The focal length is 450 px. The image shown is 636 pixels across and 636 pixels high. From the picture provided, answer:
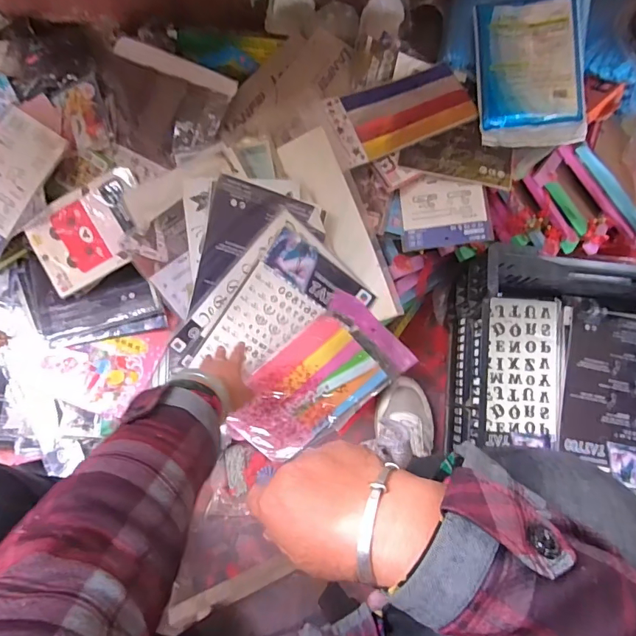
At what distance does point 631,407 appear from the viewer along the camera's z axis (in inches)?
28.53

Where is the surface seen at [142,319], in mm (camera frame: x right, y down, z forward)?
(-263, 5, 688)

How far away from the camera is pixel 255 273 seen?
0.650m

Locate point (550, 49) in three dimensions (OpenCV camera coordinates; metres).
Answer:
(0.341, -0.390, 0.669)

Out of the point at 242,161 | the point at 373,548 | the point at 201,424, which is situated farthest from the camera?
the point at 242,161

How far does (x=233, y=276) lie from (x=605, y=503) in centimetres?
52.1

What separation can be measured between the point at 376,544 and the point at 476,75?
2.308ft

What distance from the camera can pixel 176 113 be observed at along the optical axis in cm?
64.7

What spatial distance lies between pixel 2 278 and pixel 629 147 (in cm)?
101.2

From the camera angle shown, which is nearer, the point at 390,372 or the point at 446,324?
the point at 390,372

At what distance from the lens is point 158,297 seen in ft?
2.255

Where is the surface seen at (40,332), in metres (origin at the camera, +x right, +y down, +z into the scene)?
(-0.398, 0.023, 0.661)

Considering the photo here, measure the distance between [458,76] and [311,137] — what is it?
10.79 inches

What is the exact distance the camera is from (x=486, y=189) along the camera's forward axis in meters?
0.647

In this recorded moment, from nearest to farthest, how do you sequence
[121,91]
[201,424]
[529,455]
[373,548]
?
[373,548] → [529,455] → [201,424] → [121,91]

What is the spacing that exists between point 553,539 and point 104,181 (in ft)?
2.298

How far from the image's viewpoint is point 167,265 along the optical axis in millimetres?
668

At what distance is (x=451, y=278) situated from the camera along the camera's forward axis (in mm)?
727

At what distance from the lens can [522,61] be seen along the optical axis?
0.669 m

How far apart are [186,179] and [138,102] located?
6.02 inches

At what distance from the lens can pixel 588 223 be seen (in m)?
0.692

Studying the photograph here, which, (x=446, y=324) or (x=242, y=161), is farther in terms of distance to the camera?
(x=446, y=324)

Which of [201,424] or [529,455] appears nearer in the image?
[529,455]
